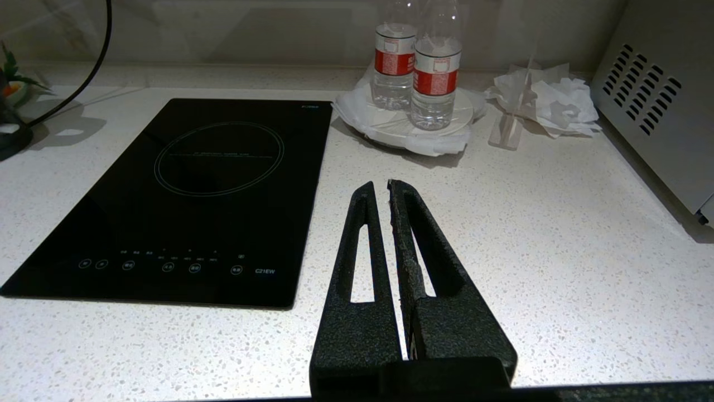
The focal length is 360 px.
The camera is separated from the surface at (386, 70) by 55.6 cm.
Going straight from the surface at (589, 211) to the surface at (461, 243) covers 19.1 cm.
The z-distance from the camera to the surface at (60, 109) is 62.8 cm.
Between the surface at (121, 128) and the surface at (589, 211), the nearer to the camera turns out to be the surface at (589, 211).
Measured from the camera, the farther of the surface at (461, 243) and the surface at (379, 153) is the surface at (379, 153).
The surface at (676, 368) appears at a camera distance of 32.3 cm.
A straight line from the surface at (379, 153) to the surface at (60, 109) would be 56.6 cm long.
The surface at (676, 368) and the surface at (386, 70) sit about 48.8 cm from each other.
